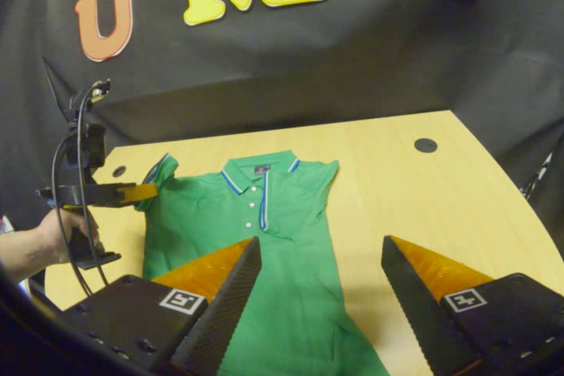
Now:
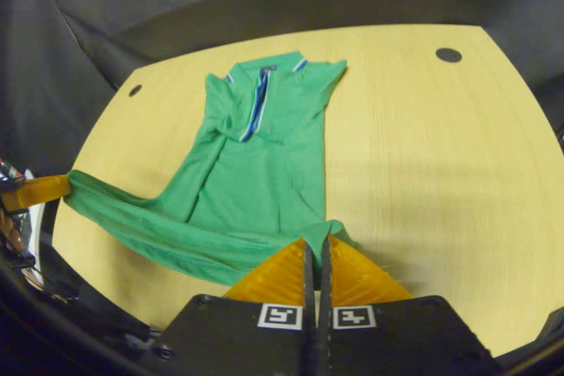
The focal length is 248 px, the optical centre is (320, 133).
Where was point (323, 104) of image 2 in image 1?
[323, 204]
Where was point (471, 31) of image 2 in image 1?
[442, 117]
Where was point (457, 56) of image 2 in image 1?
[433, 146]
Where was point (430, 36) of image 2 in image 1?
[407, 128]
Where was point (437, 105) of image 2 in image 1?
[423, 195]
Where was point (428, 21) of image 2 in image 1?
[404, 111]
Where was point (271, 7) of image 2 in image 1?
[261, 101]
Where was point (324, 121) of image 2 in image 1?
[327, 219]
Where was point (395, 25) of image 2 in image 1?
[375, 119]
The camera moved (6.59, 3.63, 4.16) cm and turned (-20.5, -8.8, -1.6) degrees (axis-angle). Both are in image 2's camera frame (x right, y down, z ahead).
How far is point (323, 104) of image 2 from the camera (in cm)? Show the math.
In image 1: (323, 204)
Lens distortion: too large to triangulate
Estimated depth ~ 39.2 cm
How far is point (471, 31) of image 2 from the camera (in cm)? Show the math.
In image 1: (442, 117)
Lens distortion: too large to triangulate
Estimated depth ~ 47.9 cm
